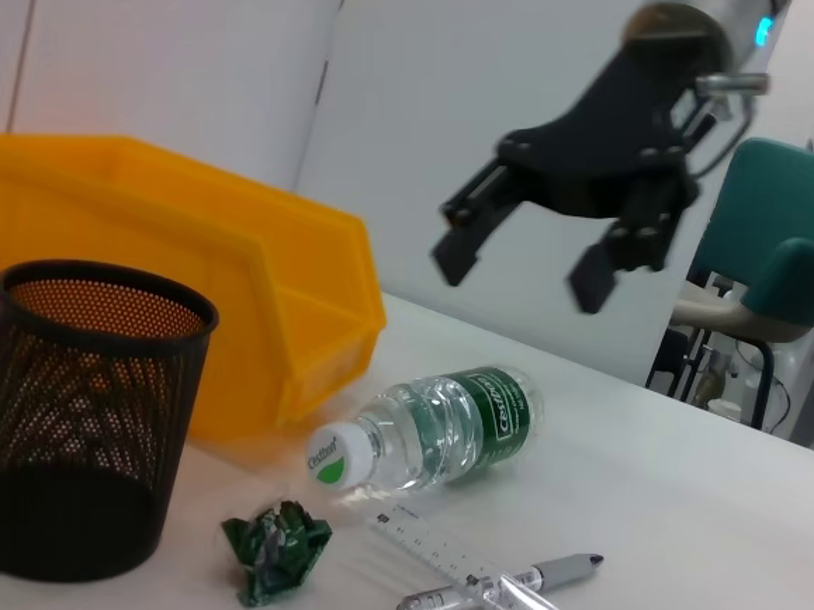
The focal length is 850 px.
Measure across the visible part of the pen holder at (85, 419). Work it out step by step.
Physical size ≈ 12.9 cm
Edge pixels: (109, 264), (109, 576)
Size in pixels = 576 − 264 = 312 px
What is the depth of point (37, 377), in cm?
31.1
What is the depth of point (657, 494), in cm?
57.9
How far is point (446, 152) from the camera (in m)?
0.851
